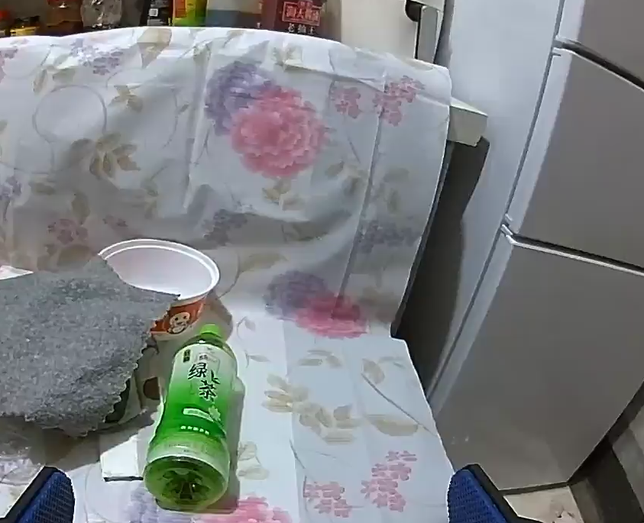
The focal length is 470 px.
pixel [124, 46]/pixel [469, 326] farther from lens	Pixel [469, 326]
pixel [486, 339]/pixel [383, 106] farther from lens	Pixel [486, 339]
pixel [389, 42]/pixel [302, 129] farther from lens	Pixel [389, 42]
